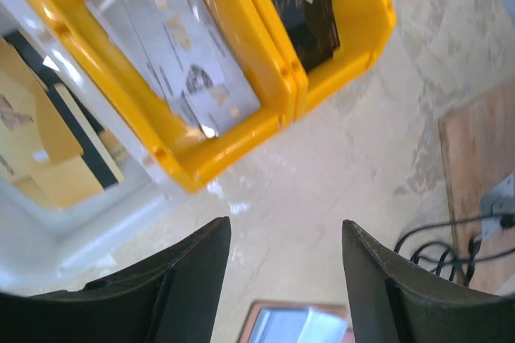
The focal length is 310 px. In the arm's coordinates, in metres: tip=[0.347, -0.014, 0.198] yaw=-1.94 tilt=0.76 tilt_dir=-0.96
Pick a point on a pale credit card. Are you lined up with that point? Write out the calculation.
Pale credit card: at (187, 64)
Spot straight below the gripper: (214, 168)
Offset right in the picture ≈ -0.014 m
Offset up in the picture ≈ 0.089 m
Picture right, in the arm's axes = (cos(yaw), sin(yaw)) = (cos(-1.94), sin(-1.94)) = (-0.361, -0.933)
Picture up, in the arm's axes = (-sin(yaw), cos(yaw)) = (0.933, -0.361)
Move = offset right × picture right + offset up × picture up = -0.014 × (-0.361, -0.933) + 0.089 × (0.933, -0.361) = (0.088, -0.019) m
New position = tip + move = (0.347, -0.014) + (0.088, -0.019) = (0.435, -0.033) m
Distance to move = √(0.088² + (-0.019)²) = 0.090 m
Lined up (within 0.02 m)? 0.090 ≥ 0.02, so no
